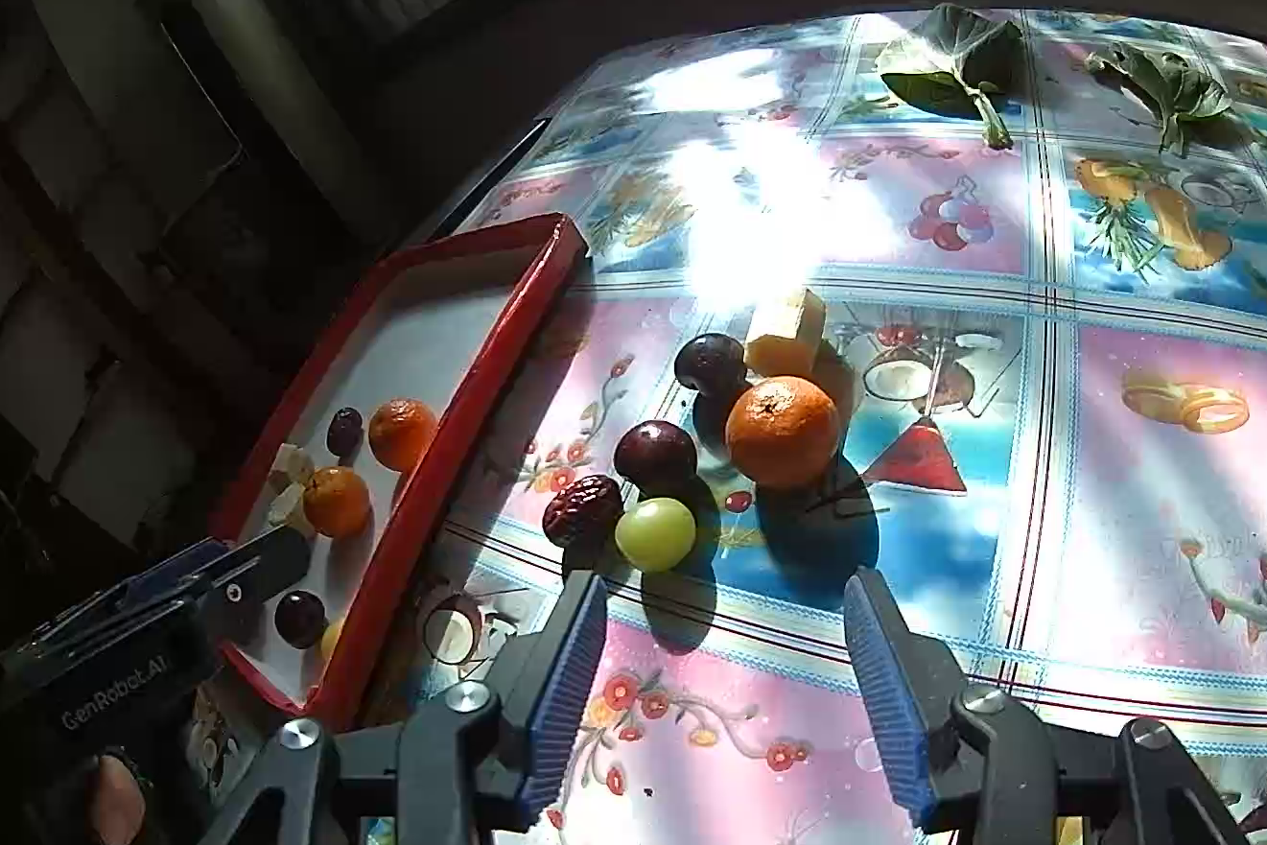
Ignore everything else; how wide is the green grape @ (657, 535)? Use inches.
To grasp the green grape @ (657, 535), the gripper must open about 1.0 in.
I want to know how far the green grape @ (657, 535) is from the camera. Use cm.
The camera is separated from the green grape @ (657, 535) by 18.3 cm.
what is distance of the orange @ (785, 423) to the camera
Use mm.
The orange @ (785, 423) appears at a camera distance of 176 mm.
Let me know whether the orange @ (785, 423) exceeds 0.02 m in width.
Yes
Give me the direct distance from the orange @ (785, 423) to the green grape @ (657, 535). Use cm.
The orange @ (785, 423) and the green grape @ (657, 535) sit about 5.3 cm from each other.
